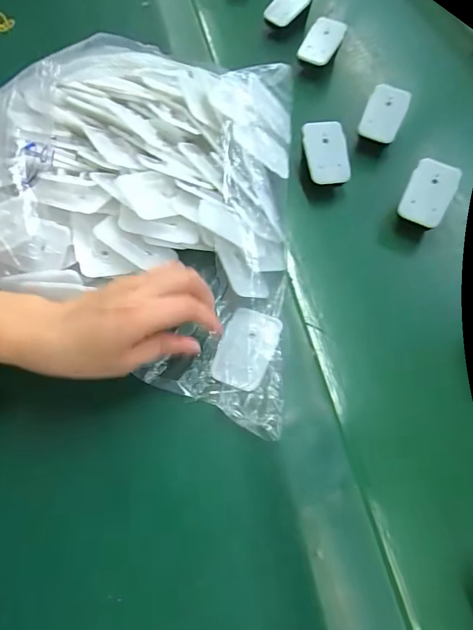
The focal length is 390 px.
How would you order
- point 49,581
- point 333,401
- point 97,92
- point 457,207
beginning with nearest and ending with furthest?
point 49,581, point 333,401, point 97,92, point 457,207

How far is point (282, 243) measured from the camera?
1.204ft

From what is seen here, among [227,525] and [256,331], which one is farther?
[256,331]

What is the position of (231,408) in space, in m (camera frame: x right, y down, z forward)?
(-0.004, 0.073, 0.300)

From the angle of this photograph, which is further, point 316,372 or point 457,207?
point 457,207

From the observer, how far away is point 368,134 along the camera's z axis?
0.424m

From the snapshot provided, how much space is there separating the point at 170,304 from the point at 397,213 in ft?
0.813

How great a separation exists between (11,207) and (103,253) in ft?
0.261

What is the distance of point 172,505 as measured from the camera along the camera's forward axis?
0.284 metres

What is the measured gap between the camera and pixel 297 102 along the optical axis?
472mm

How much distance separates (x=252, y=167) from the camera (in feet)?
1.124

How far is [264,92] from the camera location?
1.200ft

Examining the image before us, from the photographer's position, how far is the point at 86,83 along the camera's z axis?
1.154 ft

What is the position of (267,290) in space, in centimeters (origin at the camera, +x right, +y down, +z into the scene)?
(2.7, -2.1, 34.4)

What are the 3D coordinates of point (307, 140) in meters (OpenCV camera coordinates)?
(0.072, -0.176, 0.392)

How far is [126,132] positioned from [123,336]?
20.8 cm

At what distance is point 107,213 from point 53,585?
0.280m

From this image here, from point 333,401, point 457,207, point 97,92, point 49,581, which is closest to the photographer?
point 49,581

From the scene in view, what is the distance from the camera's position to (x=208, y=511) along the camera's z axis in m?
0.284

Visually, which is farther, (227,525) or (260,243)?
(260,243)

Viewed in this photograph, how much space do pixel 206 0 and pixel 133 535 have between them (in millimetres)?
769

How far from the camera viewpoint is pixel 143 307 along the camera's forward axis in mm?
263

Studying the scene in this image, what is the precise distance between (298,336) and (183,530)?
6.77 inches
